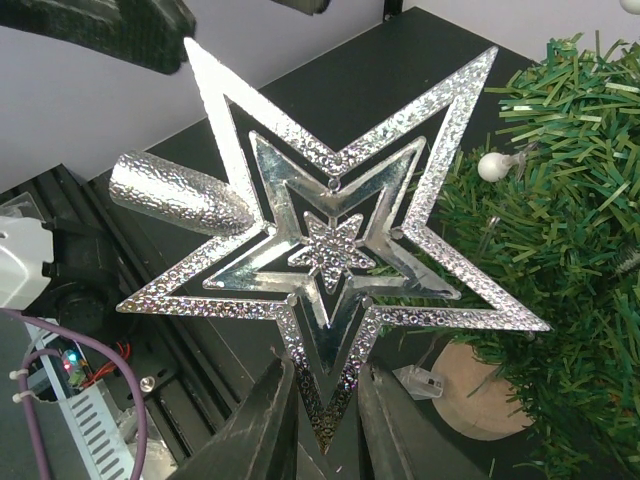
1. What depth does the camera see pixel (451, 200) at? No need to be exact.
Somewhere near 23 cm.
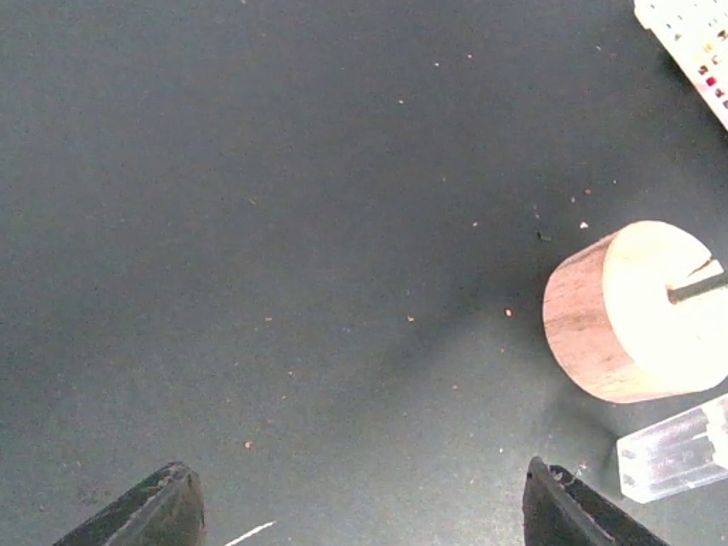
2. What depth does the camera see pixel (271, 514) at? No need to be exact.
Somewhere near 24 cm.
